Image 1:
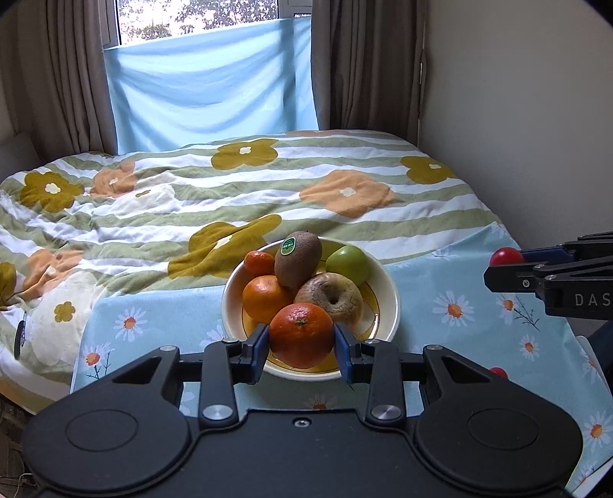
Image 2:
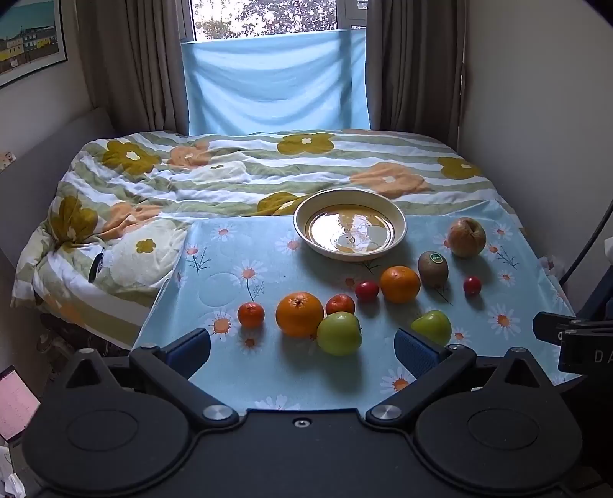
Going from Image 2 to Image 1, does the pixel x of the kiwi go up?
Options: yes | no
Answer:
no
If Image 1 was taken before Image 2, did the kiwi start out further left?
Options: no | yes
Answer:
yes
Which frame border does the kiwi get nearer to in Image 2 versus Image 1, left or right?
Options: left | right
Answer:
right
